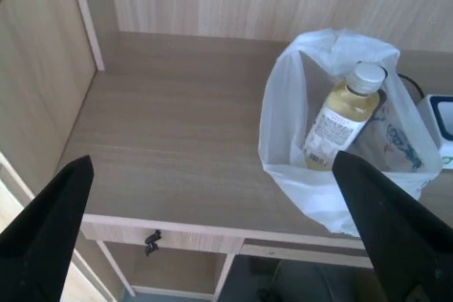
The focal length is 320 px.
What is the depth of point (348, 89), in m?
0.395
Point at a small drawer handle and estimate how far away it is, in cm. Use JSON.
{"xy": [151, 248], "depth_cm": 50.5}
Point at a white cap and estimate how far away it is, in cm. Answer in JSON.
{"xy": [366, 77], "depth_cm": 37.2}
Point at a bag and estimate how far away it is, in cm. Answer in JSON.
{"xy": [394, 143], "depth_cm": 46.1}
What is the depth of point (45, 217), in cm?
9.6
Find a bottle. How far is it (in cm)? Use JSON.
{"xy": [353, 99], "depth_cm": 39.4}
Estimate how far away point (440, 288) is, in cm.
7.7
